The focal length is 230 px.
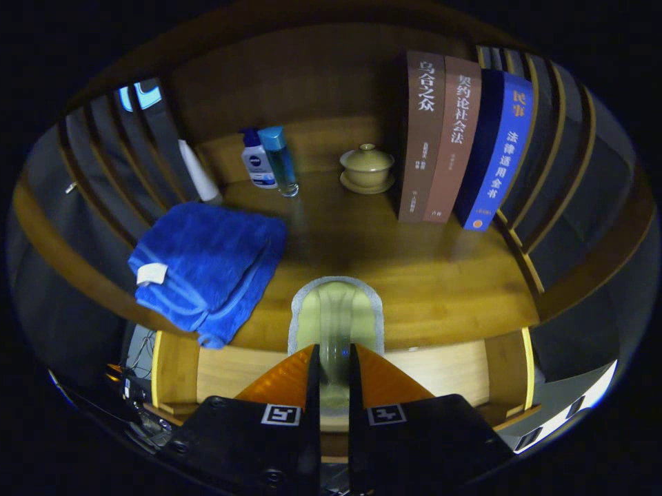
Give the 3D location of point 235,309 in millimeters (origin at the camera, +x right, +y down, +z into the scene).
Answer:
(-103, 75, 220)

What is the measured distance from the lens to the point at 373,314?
0.532ft

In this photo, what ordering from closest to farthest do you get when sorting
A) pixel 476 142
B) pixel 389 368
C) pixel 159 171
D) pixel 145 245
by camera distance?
1. pixel 389 368
2. pixel 476 142
3. pixel 145 245
4. pixel 159 171

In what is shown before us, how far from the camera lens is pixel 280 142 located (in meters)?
0.286

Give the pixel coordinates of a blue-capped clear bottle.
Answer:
(280,160)

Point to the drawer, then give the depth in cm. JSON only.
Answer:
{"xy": [442, 368], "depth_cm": 25.6}

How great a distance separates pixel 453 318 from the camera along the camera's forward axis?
20.5 centimetres

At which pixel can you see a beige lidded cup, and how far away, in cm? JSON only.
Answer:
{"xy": [365, 168], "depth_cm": 30.8}

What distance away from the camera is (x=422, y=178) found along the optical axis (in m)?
0.236

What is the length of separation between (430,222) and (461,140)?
0.147 metres

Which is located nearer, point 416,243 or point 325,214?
point 416,243

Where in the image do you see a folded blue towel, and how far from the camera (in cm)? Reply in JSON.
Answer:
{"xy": [203, 272], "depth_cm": 21.1}

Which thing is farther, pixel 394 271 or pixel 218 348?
pixel 394 271

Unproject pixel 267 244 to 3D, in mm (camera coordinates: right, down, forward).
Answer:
(-74, -6, 260)

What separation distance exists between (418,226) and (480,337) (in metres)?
0.187

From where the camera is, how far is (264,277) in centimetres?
25.8

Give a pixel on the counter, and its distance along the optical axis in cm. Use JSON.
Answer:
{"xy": [442, 275], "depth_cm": 24.2}

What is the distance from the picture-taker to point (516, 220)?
22.9 cm

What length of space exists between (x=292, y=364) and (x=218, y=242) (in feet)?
0.619

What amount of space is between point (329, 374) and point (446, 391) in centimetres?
25.6

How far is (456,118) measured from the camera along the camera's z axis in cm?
16.1

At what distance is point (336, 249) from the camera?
289 mm
